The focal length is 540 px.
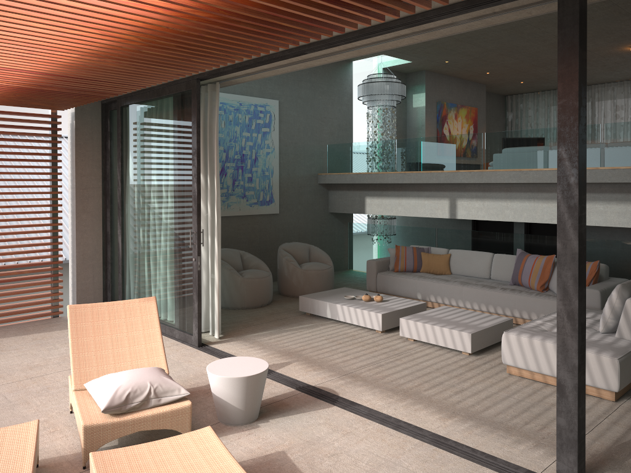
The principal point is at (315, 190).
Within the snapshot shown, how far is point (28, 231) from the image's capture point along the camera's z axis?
23.2 ft

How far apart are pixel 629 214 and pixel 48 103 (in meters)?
7.36

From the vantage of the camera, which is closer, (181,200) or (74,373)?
(74,373)

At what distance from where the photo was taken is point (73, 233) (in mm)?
7500

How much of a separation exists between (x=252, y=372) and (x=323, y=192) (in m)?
6.85

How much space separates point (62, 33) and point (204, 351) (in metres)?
3.54

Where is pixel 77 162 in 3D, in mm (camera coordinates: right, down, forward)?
(-3255, -390, 7443)

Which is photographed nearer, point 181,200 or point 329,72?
point 181,200

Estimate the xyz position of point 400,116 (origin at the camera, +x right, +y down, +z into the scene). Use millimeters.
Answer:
(1926, -1686, 12379)

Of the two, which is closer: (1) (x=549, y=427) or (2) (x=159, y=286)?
(1) (x=549, y=427)

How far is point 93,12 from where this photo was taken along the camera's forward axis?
10.2 feet

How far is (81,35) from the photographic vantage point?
3.60m

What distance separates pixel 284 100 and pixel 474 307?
5.03 m

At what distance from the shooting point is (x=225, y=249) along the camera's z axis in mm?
8285

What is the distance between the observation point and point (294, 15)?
325 cm

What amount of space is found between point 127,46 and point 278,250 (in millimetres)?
5316

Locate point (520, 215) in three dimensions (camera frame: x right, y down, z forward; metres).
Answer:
(2.99, 0.37, 7.96)

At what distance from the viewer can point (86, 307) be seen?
440 centimetres

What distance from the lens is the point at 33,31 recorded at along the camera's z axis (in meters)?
3.51

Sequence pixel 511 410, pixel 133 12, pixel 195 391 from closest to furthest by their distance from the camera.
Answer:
pixel 133 12 → pixel 511 410 → pixel 195 391

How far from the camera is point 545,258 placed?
22.8 feet

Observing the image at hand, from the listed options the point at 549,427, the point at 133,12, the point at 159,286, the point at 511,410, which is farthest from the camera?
the point at 159,286

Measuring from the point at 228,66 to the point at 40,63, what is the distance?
1.71 metres
